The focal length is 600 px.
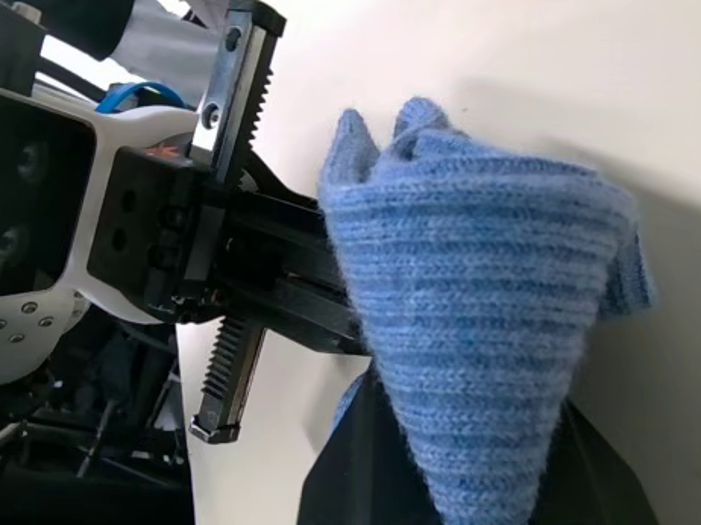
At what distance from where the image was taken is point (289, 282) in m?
0.143

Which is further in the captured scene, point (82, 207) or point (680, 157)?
point (82, 207)

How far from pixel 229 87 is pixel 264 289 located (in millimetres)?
51

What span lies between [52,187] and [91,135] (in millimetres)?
14

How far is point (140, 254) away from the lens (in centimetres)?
14.8

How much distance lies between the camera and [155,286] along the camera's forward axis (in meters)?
0.149

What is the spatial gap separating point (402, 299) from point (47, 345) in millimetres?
232

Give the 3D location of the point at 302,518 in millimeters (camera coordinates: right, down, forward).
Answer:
(-5, 27, 63)

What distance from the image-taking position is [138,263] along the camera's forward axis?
149mm

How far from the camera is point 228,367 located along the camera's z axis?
0.171 meters

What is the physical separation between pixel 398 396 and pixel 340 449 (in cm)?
1.2

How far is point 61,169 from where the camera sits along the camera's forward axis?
131mm

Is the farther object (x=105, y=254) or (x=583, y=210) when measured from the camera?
(x=105, y=254)

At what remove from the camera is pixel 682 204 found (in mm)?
103

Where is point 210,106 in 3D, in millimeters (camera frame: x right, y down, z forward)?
(-35, -39, 154)

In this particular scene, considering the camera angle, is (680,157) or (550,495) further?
(680,157)

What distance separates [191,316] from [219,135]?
0.047 meters

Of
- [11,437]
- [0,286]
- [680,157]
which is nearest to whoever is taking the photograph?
[680,157]

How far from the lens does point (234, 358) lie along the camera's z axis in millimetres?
170

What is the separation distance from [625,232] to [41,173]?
0.115 metres

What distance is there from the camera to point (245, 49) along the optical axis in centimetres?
14.9

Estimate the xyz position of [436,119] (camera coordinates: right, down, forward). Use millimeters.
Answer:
(18, -29, 123)

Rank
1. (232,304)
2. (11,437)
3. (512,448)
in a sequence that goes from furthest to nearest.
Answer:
(11,437)
(232,304)
(512,448)
